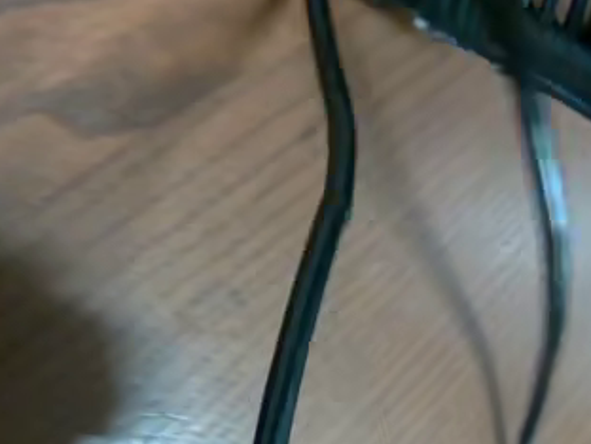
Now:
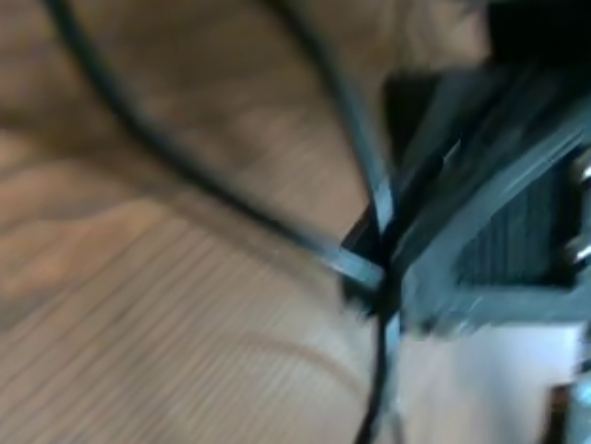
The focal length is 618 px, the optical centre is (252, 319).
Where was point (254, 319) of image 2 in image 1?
[489, 162]
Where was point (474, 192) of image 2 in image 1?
out of view
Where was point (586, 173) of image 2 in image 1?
out of view
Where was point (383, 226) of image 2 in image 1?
moved
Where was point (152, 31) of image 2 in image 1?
out of view
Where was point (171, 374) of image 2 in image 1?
[365, 222]
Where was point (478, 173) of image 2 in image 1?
out of view
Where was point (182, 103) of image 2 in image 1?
out of view
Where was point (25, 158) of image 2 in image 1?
out of view
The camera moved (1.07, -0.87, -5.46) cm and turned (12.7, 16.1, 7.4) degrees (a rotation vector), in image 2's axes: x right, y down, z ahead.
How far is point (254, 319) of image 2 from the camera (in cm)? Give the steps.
Match in image 1: (489, 162)
Lens distortion: small
With the camera's turn undone = (489, 162) rotated by (-12.7, -16.1, -7.4) degrees = (289, 292)
Parallax in x = 289 - 254 = 35 px
Pixels from centre = 289 - 252 = 37 px
Depth = (focal length · move right - pixels from centre · move ahead) / parallax = (618 · 1.07 - 37 · (-5.46)) / 35 = (661.26 - (-202.02)) / 35 = 863.28 / 35 = 24.7 cm
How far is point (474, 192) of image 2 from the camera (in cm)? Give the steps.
Match in image 1: out of view, so can't triangulate
Estimated depth ≈ 13.1 cm
